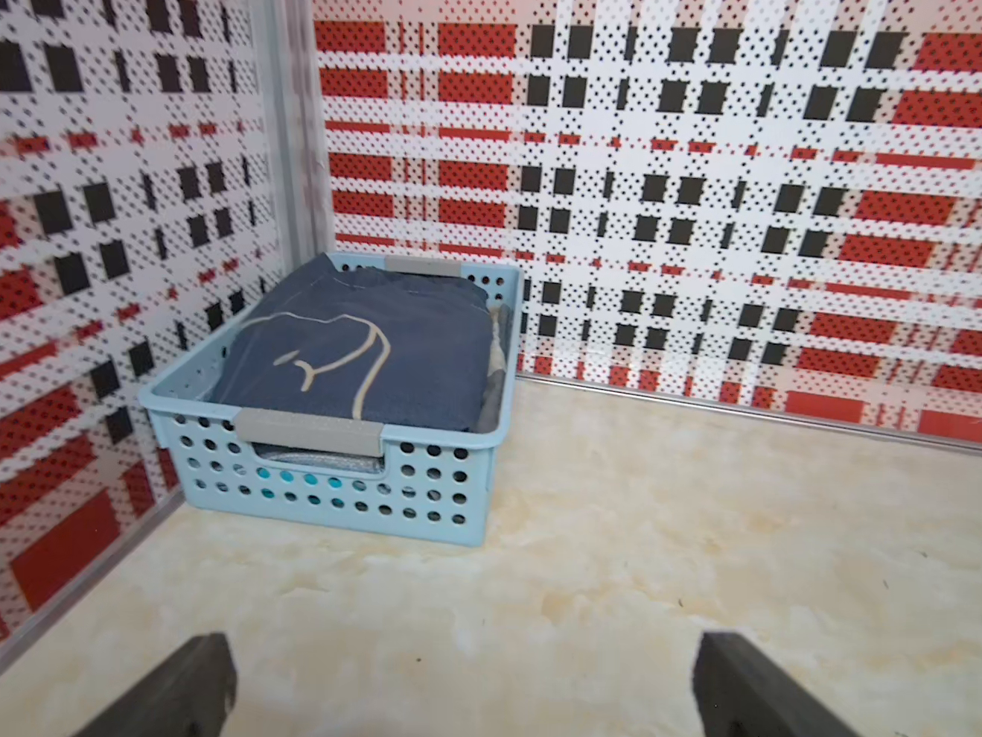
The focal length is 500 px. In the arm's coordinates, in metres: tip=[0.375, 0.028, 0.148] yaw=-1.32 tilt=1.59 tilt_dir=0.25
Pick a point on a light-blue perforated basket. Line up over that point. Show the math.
Light-blue perforated basket: pixel (327, 492)
Going straight down, the gripper lands: below the image
Gap right in the image ≈ -0.074 m
Gap up in the image ≈ 0.178 m
Image right, in the arm's axes = (cos(yaw), sin(yaw)) = (cos(-1.32), sin(-1.32)) = (0.248, -0.969)
Image up, in the arm's axes = (-sin(yaw), cos(yaw)) = (0.969, 0.248)
Move = gap right * image right + gap up * image up = -0.074 * (0.248, -0.969) + 0.178 * (0.969, 0.248) = (0.154, 0.116) m
Target = tip + move = (0.375, 0.028) + (0.154, 0.116) = (0.529, 0.144) m
Distance to move = sqrt(0.154^2 + 0.116^2) = 0.193 m
Already lined up (within 0.02 m)? 0.193 >= 0.02, so no
